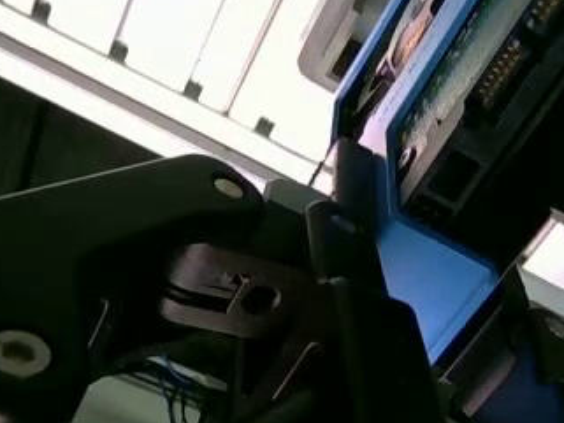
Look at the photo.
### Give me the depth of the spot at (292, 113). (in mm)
360 millimeters

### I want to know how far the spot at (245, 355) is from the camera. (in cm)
11.0 centimeters

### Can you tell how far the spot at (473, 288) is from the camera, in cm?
12.7 centimeters

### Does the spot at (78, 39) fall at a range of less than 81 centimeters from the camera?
yes

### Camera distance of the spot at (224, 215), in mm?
105 millimeters

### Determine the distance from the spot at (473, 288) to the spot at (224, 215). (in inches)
2.0 inches

